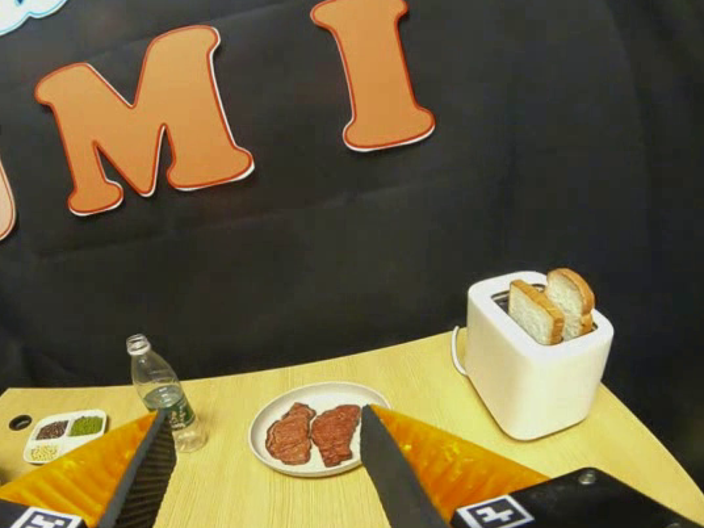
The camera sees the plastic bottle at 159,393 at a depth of 0.508 metres.
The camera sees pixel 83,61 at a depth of 0.560 metres.
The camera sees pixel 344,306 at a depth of 0.795 metres.
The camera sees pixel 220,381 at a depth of 0.743 metres.
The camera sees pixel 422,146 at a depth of 0.698 metres.
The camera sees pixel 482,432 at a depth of 0.509 metres.
